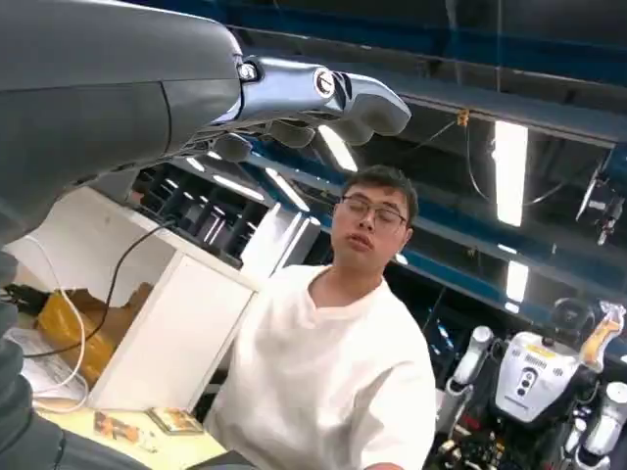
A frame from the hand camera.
Query: quick q: the surface at column 385, row 428 farther from cam than the surface at column 245, row 379? Reply YES or NO.
Result: NO
Query: Estimate how far the surface at column 106, row 350 lies from the surface at column 245, row 379 in the physical scene. Use cm. Roughly is fine.
Result: about 37 cm
Query: The surface at column 313, row 309 is less than 50 cm from camera, true? Reply YES or NO.
Result: NO
Query: Which lies at a shorter distance from the camera: the surface at column 611, row 436 or the surface at column 395, row 420?
Result: the surface at column 395, row 420
Query: depth check: the surface at column 355, row 390 beyond the surface at column 106, row 350? Reply YES or NO.
Result: YES
Query: I'd like to know the distance between the surface at column 313, row 309 and the surface at column 611, row 436. Use cm. Roughly is fine.
Result: about 138 cm
Query: How much is the distance from the surface at column 355, row 390 to the surface at column 385, row 428? Use cm. Roughly is fine.
Result: about 11 cm
